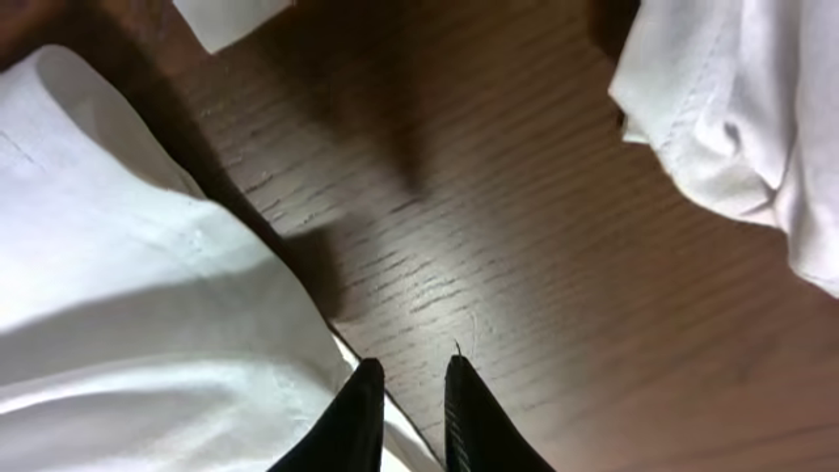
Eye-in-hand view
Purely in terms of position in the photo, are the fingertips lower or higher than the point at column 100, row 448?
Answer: Higher
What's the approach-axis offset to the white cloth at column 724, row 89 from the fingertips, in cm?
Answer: 2.4 cm
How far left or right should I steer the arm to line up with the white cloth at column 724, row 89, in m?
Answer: Right by 0.066 m
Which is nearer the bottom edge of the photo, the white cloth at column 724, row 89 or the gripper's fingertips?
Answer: The gripper's fingertips
